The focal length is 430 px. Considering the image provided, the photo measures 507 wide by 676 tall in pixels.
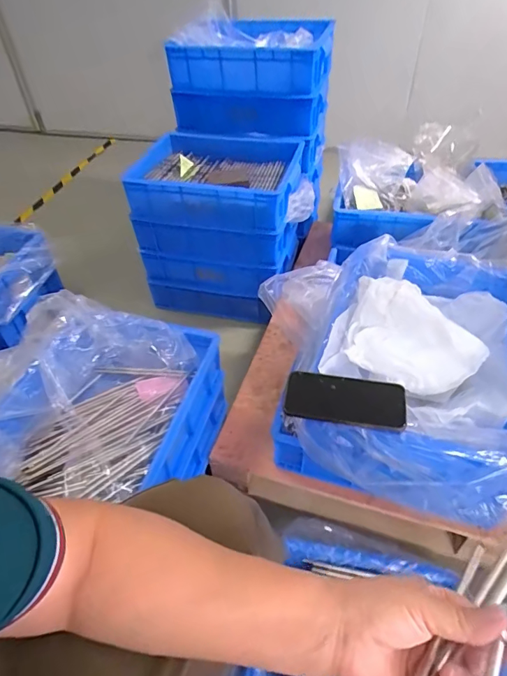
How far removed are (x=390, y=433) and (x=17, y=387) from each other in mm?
609

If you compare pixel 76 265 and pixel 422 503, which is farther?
pixel 76 265

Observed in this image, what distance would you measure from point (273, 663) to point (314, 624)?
0.040m

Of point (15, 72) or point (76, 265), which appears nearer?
point (76, 265)

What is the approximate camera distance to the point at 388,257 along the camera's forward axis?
0.786m

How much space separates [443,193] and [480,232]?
14.3 centimetres

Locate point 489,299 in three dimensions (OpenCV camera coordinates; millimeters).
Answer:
(422, -68, 778)

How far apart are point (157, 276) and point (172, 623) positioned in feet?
3.448

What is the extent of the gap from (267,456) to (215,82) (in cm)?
88.1

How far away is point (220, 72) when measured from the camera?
103.4 centimetres

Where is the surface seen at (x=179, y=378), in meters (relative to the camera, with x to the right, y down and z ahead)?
(-0.144, 0.080, 0.847)

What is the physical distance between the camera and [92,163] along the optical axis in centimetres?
201.8

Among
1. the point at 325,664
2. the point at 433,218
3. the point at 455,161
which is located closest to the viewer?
the point at 325,664

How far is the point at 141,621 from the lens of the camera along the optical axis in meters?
0.310

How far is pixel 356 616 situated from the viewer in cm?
30.2

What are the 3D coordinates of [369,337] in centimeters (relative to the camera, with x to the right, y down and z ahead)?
(18.1, -0.1, 67.7)

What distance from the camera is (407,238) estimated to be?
40.49 inches

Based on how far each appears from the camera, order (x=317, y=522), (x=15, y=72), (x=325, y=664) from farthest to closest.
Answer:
(x=15, y=72) → (x=317, y=522) → (x=325, y=664)

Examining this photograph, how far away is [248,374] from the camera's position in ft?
3.263

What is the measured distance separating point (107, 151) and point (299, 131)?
50.43 inches

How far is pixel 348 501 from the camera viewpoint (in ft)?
2.598

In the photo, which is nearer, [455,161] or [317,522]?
[317,522]

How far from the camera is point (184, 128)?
1188mm
